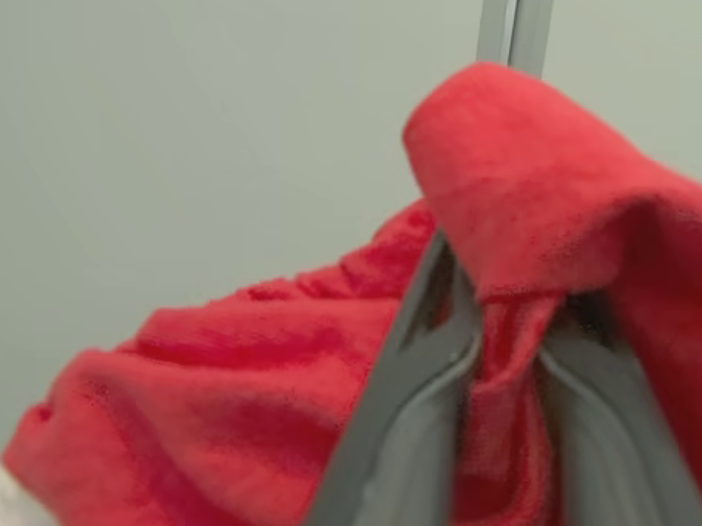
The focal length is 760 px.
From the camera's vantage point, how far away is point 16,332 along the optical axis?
0.70 metres

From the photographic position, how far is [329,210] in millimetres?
765

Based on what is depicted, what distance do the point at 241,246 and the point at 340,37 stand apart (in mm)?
219

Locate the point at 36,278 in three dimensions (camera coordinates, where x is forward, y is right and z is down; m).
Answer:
(0.695, -0.262, 0.011)

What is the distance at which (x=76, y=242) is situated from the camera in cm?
69.4

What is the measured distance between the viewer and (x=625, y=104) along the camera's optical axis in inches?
33.11

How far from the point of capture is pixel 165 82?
2.199 ft

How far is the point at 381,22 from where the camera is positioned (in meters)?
0.71

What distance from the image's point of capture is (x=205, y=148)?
2.307ft

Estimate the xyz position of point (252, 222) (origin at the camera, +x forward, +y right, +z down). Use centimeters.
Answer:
(74.2, -9.0, -4.0)

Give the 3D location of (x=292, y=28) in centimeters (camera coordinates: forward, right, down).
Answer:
(68.9, -5.2, -21.4)

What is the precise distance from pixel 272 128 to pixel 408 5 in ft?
0.58

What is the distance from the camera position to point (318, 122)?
0.73 m

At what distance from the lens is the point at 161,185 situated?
0.70 metres
